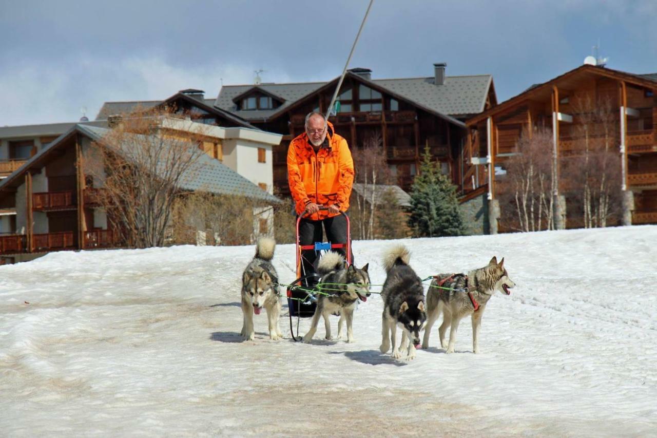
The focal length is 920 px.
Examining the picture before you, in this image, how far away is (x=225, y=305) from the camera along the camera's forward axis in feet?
42.6

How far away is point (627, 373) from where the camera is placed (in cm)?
775

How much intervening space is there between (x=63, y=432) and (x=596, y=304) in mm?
9101

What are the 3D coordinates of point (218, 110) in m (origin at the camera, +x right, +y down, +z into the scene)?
(-7.40, -7.28, 62.06)

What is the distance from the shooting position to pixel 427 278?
366 inches

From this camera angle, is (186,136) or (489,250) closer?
(489,250)

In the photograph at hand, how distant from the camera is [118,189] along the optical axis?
1398 inches

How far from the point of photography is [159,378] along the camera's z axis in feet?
24.5

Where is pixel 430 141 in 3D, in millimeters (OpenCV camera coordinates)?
(7024, -5308, 63688)

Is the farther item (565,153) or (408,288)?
(565,153)

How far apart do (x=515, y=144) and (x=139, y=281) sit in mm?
37210

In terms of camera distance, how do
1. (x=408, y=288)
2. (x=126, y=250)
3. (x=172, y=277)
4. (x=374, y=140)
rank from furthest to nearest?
(x=374, y=140) → (x=126, y=250) → (x=172, y=277) → (x=408, y=288)

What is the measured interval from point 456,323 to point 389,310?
789mm

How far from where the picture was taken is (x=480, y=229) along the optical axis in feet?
166

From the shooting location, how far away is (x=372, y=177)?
6059 centimetres

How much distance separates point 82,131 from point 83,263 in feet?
70.0

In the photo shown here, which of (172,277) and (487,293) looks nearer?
(487,293)

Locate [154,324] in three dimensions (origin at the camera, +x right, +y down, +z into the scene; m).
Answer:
(-2.11, 1.28, 11.20)

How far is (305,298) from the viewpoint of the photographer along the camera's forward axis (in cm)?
998

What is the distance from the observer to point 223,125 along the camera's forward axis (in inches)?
2467

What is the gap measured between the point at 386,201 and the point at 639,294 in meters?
37.9

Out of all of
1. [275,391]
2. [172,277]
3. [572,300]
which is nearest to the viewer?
[275,391]

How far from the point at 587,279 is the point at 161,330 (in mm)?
8223
